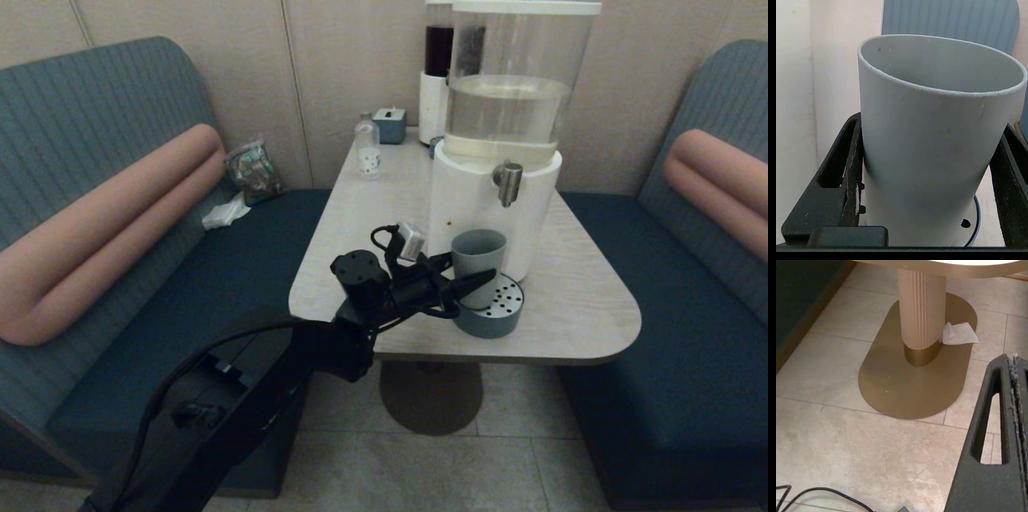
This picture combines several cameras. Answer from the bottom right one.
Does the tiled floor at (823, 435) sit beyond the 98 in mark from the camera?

no

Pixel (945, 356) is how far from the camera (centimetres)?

126.6 cm

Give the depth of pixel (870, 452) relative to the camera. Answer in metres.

1.044 m

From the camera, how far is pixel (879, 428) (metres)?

1.094 m

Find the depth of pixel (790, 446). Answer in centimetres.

108.5 cm

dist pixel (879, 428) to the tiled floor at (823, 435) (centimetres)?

16.9 cm

